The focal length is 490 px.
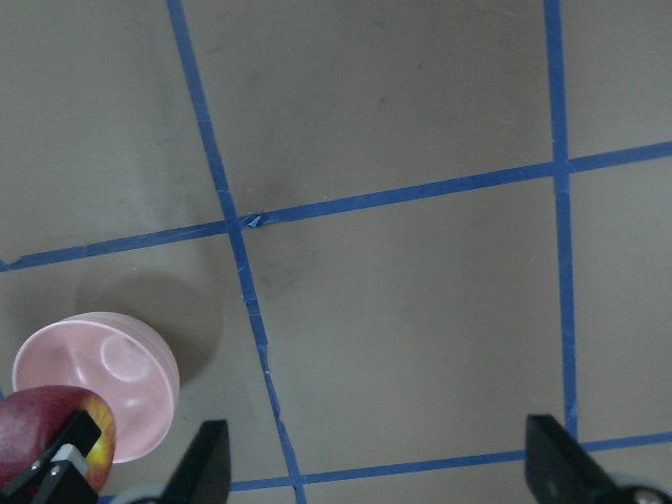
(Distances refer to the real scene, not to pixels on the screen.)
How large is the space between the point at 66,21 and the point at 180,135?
4.04 inches

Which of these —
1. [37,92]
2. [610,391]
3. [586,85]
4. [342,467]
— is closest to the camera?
[586,85]

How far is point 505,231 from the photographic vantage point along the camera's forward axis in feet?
1.151

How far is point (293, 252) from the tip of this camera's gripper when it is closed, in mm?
218

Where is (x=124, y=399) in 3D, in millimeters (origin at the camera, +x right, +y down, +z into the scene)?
(-183, 125, 418)

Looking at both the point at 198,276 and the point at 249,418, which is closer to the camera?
the point at 198,276

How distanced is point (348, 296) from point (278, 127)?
135mm

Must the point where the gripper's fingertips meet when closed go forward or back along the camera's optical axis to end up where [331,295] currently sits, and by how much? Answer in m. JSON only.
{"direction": "forward", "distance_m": 0.214}

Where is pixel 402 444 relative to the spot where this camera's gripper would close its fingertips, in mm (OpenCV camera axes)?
(43, 104, 254)

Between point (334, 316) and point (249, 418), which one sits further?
point (249, 418)

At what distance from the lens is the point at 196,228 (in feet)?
1.197

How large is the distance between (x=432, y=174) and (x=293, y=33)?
0.433 ft

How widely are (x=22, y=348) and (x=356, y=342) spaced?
0.241 m

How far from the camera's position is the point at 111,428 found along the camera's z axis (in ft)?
1.109

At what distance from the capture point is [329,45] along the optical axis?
31.9 cm

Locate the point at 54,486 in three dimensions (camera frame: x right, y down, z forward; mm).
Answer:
(-148, 121, 253)

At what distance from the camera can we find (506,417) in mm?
400

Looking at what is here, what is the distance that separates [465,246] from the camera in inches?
14.01

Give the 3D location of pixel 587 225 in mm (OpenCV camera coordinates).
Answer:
(178, -20, 346)

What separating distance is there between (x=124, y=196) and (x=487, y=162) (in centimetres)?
26.3

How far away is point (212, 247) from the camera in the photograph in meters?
0.369

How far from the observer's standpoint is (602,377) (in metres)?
0.383

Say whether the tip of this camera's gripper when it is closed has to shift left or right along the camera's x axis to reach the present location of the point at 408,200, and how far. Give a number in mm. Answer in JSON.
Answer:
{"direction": "right", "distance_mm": 39}

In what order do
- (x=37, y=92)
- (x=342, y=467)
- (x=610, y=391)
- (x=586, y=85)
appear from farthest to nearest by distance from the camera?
1. (x=342, y=467)
2. (x=610, y=391)
3. (x=37, y=92)
4. (x=586, y=85)

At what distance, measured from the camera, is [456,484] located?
425mm

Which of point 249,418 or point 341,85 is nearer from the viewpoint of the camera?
point 341,85

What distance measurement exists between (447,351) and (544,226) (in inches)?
4.70
